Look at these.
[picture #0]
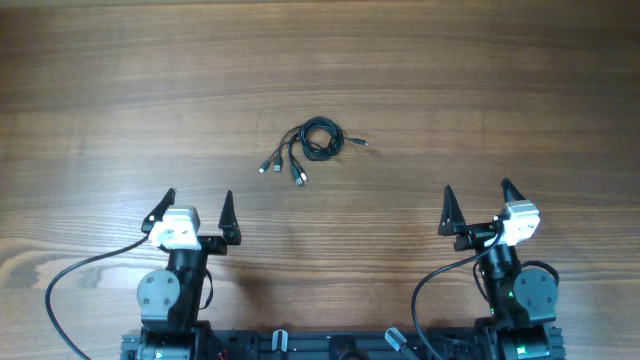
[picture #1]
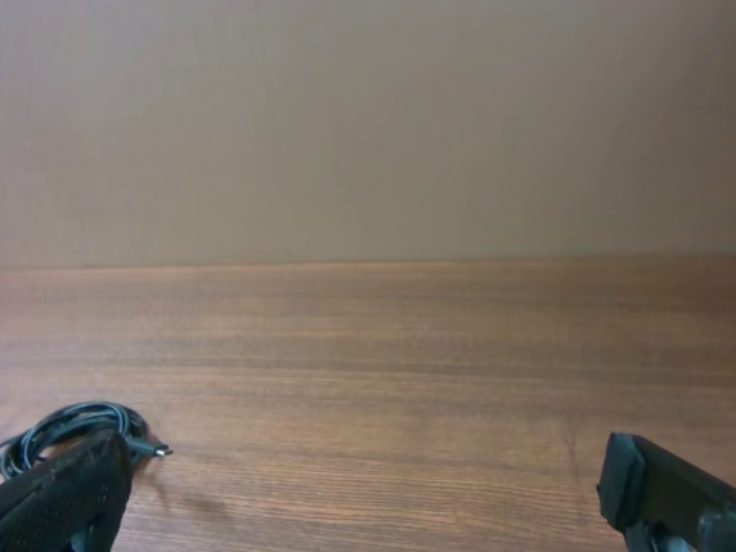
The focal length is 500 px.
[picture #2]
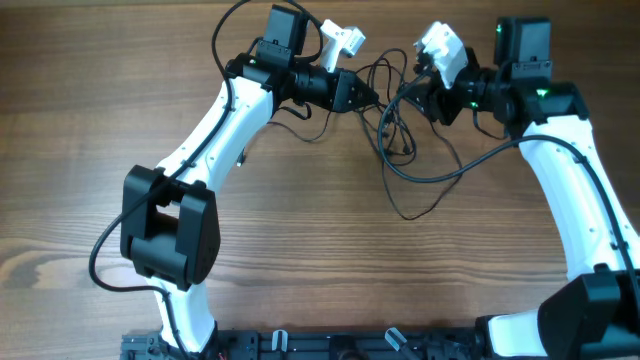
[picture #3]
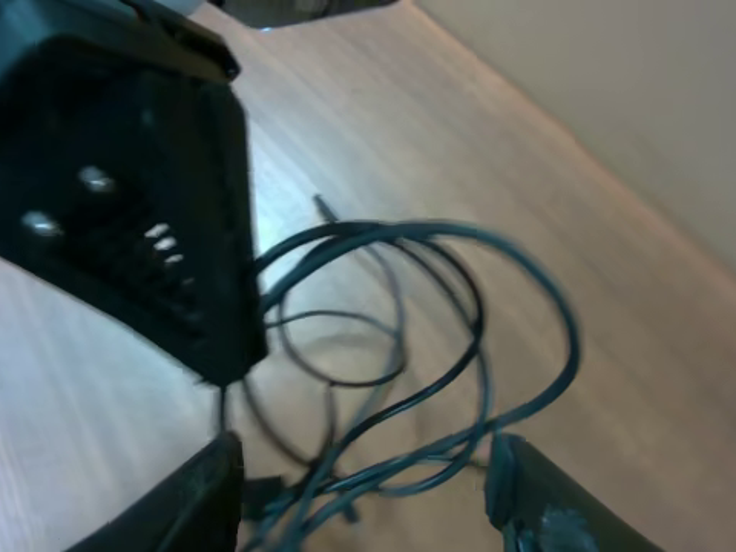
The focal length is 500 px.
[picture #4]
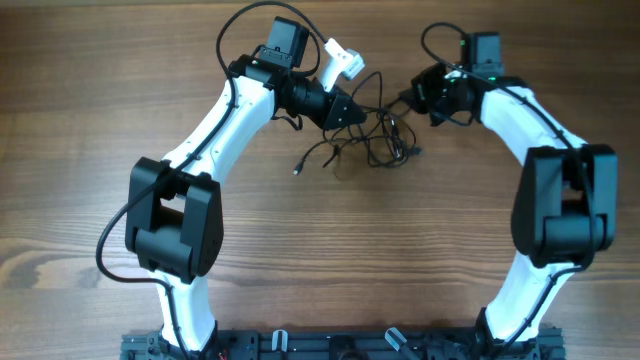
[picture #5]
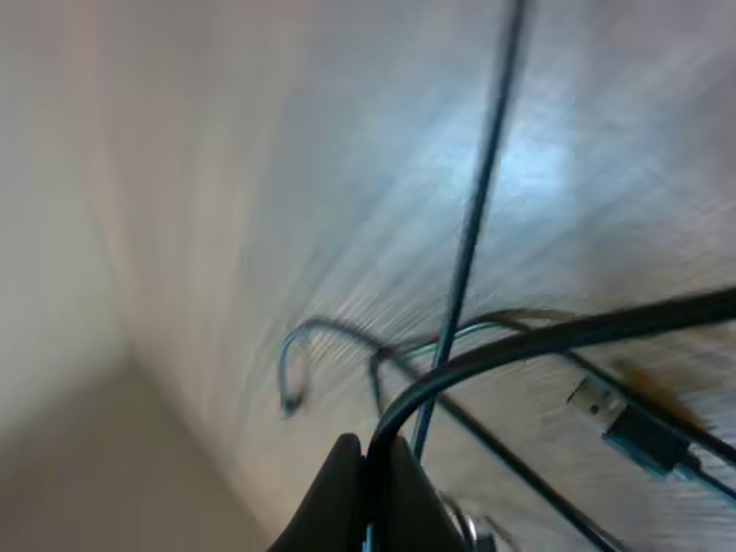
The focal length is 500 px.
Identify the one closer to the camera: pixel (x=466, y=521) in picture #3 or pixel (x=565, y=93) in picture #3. pixel (x=466, y=521) in picture #3
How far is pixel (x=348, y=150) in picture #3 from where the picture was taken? approx. 0.447 m
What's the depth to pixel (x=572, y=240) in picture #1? approx. 0.596 m
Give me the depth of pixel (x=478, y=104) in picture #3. approx. 0.479 m
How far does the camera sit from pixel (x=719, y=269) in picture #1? approx. 0.539 m
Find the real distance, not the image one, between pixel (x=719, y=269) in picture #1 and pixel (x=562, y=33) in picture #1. approx. 0.309 m
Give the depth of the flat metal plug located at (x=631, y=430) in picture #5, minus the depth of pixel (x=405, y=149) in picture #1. -0.444 m
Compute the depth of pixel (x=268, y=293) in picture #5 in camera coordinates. approx. 0.285 m
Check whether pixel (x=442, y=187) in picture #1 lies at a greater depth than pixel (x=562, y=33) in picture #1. yep
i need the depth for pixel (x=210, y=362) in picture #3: approx. 0.136 m
